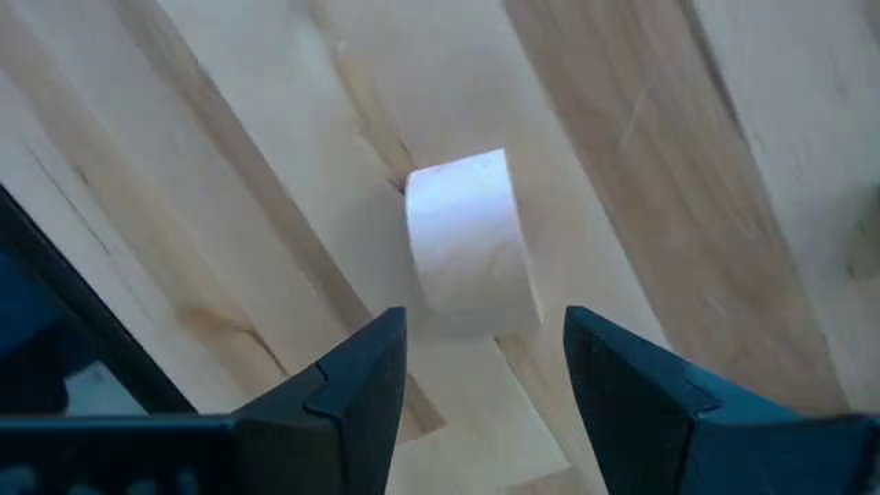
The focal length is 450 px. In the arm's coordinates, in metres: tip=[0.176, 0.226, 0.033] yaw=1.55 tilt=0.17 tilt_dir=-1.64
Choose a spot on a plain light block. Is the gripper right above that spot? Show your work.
Plain light block: pixel (468, 239)
Spot straight below the gripper: (504, 256)
Offset right in the image ~ -0.008 m
Offset up in the image ~ 0.015 m
Image right, in the arm's axes = (cos(yaw), sin(yaw)) = (cos(1.55), sin(1.55)) = (0.021, 1.000)
Image up, in the arm's axes = (-sin(yaw), cos(yaw)) = (-1.000, 0.021)
Move = offset right * image right + offset up * image up = -0.008 * (0.021, 1.000) + 0.015 * (-1.000, 0.021) = (-0.015, -0.008) m
Goal = tip + move = (0.176, 0.226) + (-0.015, -0.008) = (0.161, 0.218) m
Length of the move = sqrt((-0.015)**2 + (-0.008)**2) = 0.017 m
Lined up (within 0.02 m)? 0.017 < 0.02, so yes
